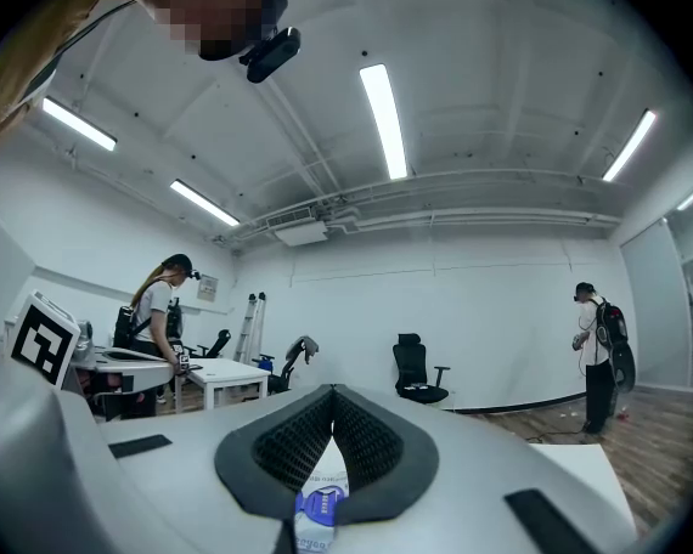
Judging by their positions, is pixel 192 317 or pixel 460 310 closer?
pixel 460 310

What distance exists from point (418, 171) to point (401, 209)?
733 mm

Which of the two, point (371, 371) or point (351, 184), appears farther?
point (351, 184)

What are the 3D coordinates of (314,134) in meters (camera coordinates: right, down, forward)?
(-0.396, -1.903, 2.106)

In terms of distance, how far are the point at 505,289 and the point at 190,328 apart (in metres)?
5.568

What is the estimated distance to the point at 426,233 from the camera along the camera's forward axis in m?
2.949

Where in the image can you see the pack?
(314, 512)

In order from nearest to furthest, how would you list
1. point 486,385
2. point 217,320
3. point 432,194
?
point 486,385, point 432,194, point 217,320

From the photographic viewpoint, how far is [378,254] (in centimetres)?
310.1

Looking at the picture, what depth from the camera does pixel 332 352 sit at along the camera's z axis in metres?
2.792

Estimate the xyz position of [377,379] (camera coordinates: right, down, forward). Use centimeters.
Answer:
(47.7, 151.0, 246.0)

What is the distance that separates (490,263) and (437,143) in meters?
1.947

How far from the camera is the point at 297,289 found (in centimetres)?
338.2

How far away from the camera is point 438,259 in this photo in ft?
9.037

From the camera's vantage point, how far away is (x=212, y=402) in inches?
34.18

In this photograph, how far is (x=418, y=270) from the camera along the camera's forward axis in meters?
2.799

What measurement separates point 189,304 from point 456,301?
4750 mm

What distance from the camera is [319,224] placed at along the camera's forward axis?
2.849m
